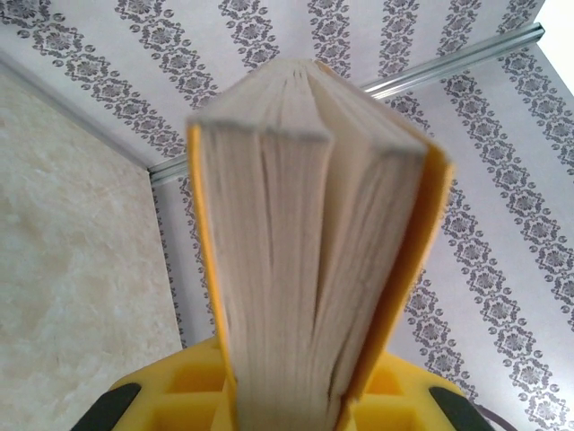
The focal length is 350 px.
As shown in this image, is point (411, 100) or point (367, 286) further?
point (411, 100)

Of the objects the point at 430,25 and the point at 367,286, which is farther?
the point at 430,25

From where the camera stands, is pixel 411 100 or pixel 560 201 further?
pixel 411 100

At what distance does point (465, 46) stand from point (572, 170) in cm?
35.1

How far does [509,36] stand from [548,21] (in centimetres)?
7.1

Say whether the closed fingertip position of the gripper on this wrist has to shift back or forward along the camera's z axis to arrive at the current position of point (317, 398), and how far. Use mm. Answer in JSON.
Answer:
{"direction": "back", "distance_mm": 36}

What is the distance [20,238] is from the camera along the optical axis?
16.30 inches

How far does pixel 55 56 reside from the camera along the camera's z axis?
1.718 feet

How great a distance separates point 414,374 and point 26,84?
2.106 feet

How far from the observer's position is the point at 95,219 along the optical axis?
56.7 centimetres

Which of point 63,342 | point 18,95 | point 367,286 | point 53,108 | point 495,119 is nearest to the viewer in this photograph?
point 367,286

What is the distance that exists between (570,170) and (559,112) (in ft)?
0.43

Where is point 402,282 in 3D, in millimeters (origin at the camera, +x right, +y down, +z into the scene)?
(18, 10, 52)

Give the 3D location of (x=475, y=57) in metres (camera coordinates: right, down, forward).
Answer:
(0.443, -0.364, 0.793)

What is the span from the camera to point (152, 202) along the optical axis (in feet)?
2.58

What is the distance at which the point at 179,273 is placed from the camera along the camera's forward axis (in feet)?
2.68

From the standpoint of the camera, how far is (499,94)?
778mm

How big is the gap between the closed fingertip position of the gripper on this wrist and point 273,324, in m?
0.04

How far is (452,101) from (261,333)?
886 millimetres

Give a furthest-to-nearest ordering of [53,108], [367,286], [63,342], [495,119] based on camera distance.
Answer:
[495,119], [53,108], [63,342], [367,286]

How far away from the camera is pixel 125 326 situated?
54.8 cm

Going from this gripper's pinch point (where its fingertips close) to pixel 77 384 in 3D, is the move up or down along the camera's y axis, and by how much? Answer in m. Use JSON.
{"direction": "down", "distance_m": 0.167}

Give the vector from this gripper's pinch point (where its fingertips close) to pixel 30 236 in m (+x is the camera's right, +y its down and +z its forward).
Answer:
(-0.309, -0.012, 0.336)

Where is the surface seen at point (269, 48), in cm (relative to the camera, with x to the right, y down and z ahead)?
(-2.1, -31.0, 63.9)

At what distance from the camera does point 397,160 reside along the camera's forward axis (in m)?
0.04

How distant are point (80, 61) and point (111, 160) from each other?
187 mm

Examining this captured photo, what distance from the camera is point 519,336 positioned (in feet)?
2.16
